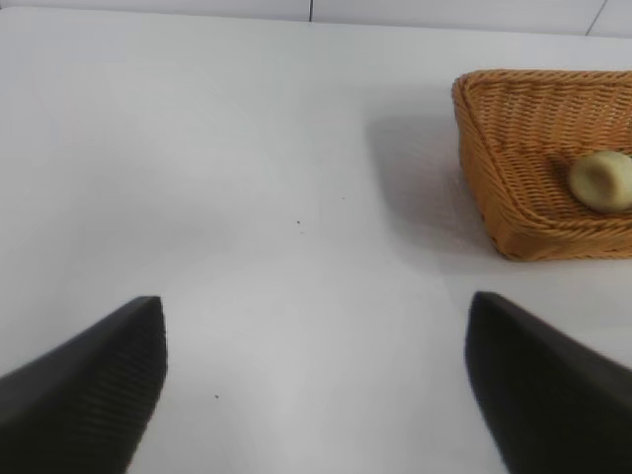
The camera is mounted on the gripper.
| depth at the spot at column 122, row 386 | 10.0 centimeters |
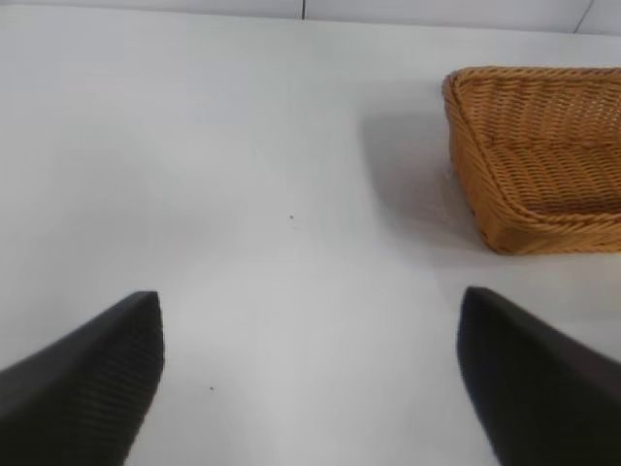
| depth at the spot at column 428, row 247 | 44.9 centimeters |
